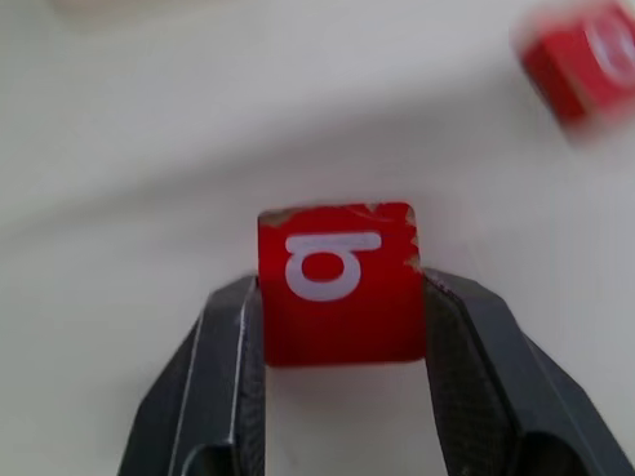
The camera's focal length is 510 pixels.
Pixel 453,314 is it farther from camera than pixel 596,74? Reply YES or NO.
NO
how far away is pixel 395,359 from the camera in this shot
3.7 inches
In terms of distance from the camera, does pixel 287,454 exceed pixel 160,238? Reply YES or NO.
NO
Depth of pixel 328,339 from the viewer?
3.6 inches
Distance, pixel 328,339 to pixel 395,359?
0.5 inches
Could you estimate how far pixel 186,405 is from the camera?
2.5 inches
